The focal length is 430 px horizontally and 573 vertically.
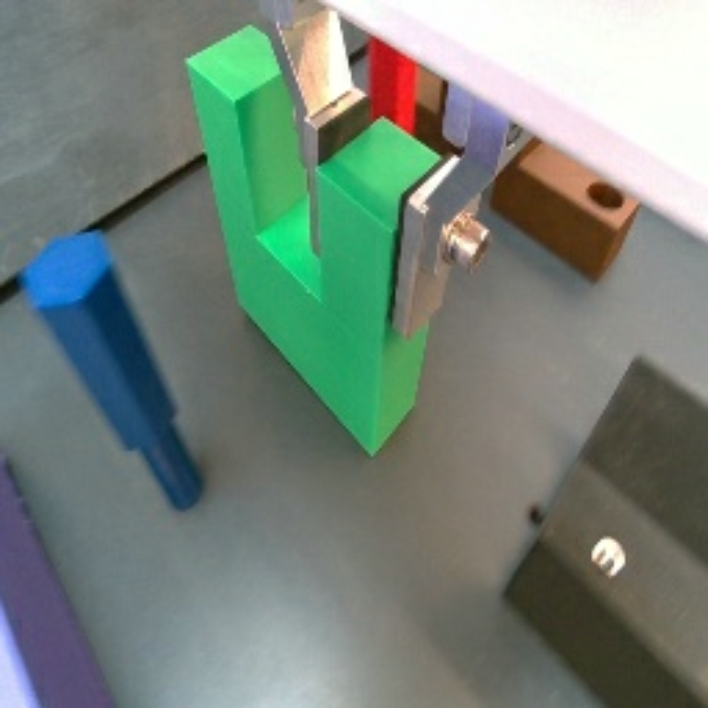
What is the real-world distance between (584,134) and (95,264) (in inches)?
4.39

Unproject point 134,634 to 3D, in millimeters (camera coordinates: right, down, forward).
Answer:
(-80, 79, 163)

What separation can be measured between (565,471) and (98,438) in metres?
0.214

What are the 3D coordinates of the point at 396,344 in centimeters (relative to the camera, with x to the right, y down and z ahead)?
(2.0, -0.4, 16.7)

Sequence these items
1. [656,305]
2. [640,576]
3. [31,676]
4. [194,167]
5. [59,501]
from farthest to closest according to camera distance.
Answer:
[194,167], [656,305], [59,501], [640,576], [31,676]

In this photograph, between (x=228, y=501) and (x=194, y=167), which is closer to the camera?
(x=228, y=501)

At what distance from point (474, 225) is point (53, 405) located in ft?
0.683

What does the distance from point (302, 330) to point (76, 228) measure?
0.164 metres

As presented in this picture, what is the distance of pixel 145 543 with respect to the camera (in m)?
0.179

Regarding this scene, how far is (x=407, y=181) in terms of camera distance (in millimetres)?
133

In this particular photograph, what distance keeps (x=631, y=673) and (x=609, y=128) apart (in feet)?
0.406

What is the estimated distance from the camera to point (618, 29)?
0.063 meters

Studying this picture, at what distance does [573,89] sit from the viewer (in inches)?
2.50

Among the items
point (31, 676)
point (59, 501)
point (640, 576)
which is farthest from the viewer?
point (59, 501)

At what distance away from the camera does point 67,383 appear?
21.9 cm

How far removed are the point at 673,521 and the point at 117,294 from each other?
205 mm

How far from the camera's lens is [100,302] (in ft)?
0.368

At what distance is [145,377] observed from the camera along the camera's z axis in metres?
0.135

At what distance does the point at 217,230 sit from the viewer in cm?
27.2

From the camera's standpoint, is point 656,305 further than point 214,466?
Yes

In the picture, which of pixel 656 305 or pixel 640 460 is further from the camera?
pixel 656 305

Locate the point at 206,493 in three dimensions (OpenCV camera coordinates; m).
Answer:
(-0.061, 0.045, 0.189)

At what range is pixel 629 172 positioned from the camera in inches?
2.45
